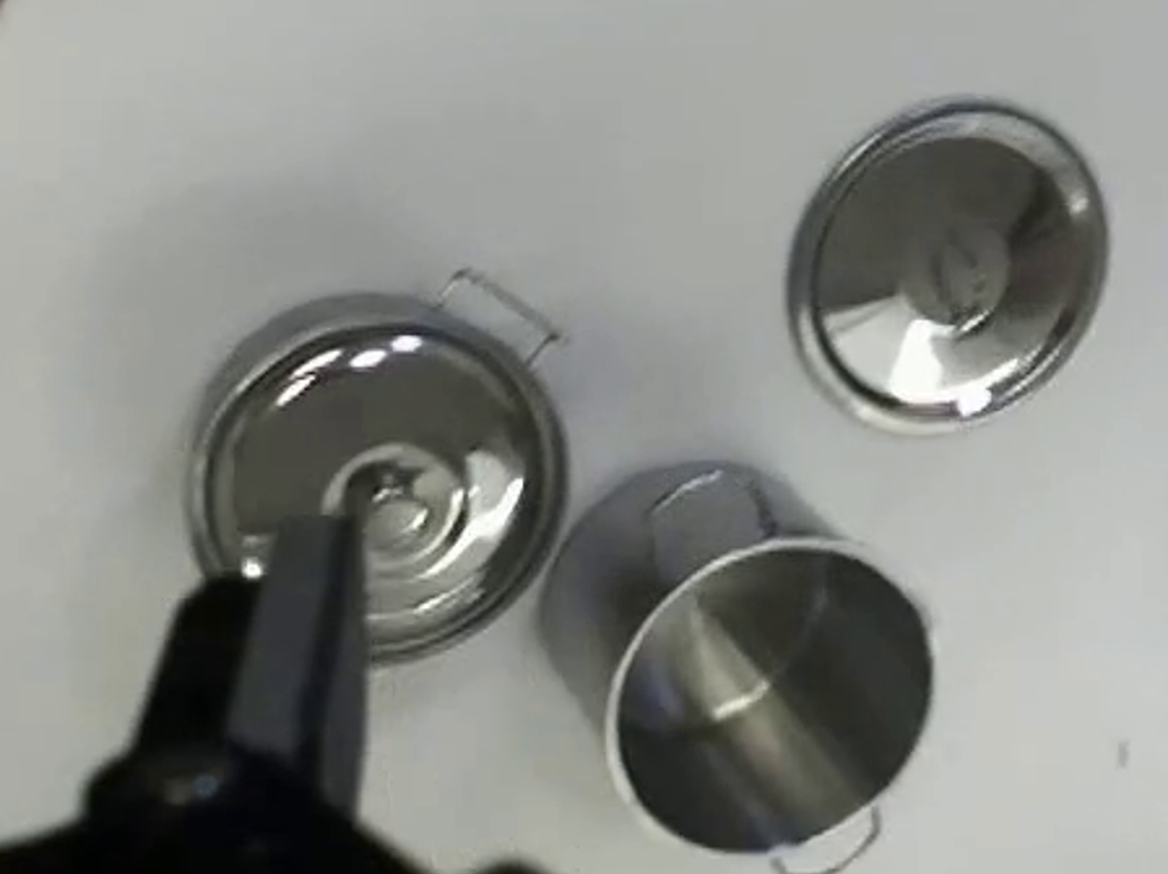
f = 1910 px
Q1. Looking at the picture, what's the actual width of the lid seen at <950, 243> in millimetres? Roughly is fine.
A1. About 95 millimetres

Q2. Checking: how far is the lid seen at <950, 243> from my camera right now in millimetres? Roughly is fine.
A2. About 533 millimetres

